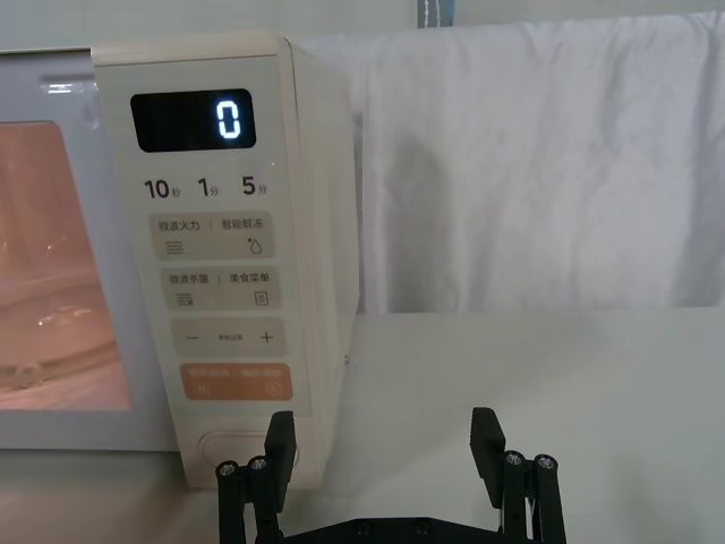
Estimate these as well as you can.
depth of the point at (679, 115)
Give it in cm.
The point at (679, 115) sits about 48.2 cm away.
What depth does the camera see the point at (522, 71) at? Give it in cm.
I'd estimate 48.0 cm.
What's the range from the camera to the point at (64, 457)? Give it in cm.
Looks like 30.4 cm.
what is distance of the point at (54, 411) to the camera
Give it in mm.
285 mm, roughly.
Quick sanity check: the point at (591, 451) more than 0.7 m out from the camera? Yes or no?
no
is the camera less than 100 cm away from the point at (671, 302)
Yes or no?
yes
